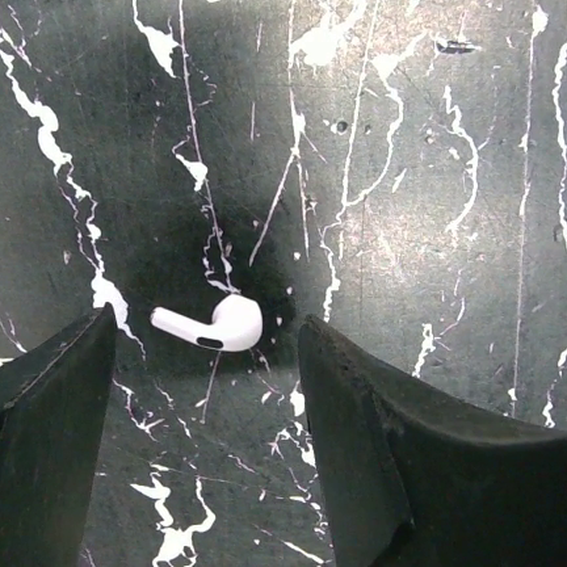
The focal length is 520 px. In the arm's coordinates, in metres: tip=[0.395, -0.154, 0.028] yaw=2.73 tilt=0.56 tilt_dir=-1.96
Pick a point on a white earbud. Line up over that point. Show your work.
White earbud: at (234, 331)
Spot straight below the gripper: (204, 319)
Gap right in the image ~ 0.009 m
Gap up in the image ~ -0.003 m
Image right, in the arm's axes = (cos(yaw), sin(yaw)) = (cos(2.73), sin(2.73)) = (-0.916, 0.400)
Image up, in the arm's axes = (-sin(yaw), cos(yaw)) = (-0.400, -0.916)
Move = gap right * image right + gap up * image up = 0.009 * (-0.916, 0.400) + (-0.003) * (-0.400, -0.916) = (-0.007, 0.006) m
Goal = tip + move = (0.395, -0.154) + (-0.007, 0.006) = (0.388, -0.148) m
Length of the move = sqrt((-0.007)**2 + 0.006**2) = 0.009 m
Lined up to begin with (within 0.02 m)? 0.009 < 0.02, so yes
